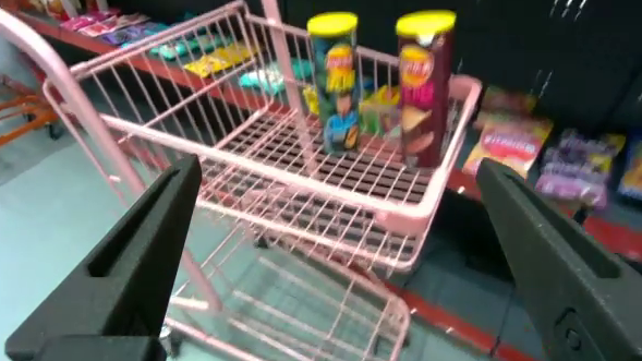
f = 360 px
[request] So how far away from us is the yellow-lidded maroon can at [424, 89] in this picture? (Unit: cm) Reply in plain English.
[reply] Its depth is about 45.6 centimetres.
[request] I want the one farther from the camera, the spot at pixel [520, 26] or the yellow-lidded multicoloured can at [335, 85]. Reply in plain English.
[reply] The spot at pixel [520, 26] sits farther back.
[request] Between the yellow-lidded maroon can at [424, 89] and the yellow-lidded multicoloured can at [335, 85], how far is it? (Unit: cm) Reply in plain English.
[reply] 13.0 centimetres
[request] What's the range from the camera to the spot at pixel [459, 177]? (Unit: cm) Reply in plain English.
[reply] Roughly 70.0 centimetres.
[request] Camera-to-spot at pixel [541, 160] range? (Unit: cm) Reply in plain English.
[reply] I'd say 72.0 centimetres.
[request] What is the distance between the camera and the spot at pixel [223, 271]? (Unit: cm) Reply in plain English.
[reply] The depth is 109.0 centimetres.
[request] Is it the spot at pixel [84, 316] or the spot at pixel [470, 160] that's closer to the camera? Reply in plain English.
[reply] It's the spot at pixel [84, 316].
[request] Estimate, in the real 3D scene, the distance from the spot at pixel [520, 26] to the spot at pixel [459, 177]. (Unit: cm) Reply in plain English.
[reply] Looks like 36.4 centimetres.
